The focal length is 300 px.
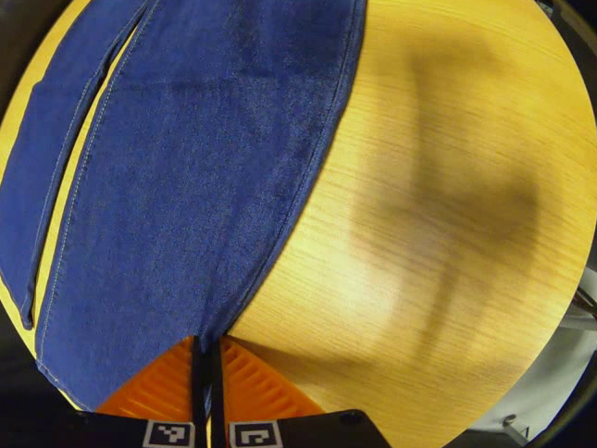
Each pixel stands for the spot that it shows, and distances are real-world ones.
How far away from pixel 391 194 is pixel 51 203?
0.915ft

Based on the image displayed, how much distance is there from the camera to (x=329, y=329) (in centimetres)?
12.0

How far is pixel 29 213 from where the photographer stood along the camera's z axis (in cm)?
22.0

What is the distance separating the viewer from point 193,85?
0.149m

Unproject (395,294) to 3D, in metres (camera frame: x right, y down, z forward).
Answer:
(0.040, 0.031, 0.112)

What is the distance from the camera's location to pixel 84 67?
0.674 ft

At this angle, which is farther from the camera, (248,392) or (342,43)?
(342,43)

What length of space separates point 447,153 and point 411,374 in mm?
102

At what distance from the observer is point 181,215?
14.6 centimetres

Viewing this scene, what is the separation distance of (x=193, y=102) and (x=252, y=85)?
0.038m

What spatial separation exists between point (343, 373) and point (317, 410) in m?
0.039

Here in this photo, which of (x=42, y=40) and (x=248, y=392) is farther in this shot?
(x=42, y=40)

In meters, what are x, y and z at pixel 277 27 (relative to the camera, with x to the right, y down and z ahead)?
(-0.002, -0.122, 0.130)

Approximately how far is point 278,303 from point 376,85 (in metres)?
0.118

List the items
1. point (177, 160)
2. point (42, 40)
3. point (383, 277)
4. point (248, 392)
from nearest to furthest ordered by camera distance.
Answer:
point (248, 392) → point (383, 277) → point (177, 160) → point (42, 40)

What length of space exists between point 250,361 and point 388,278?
68 millimetres

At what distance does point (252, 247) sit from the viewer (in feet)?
0.433

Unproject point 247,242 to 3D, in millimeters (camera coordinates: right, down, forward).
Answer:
(-23, 10, 132)

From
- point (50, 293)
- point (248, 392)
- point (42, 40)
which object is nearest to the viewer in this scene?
point (248, 392)

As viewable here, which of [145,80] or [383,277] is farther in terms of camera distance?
[145,80]

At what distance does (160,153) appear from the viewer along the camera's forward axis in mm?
153

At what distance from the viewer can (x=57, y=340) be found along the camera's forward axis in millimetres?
180

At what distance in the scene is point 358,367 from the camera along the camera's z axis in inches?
4.47
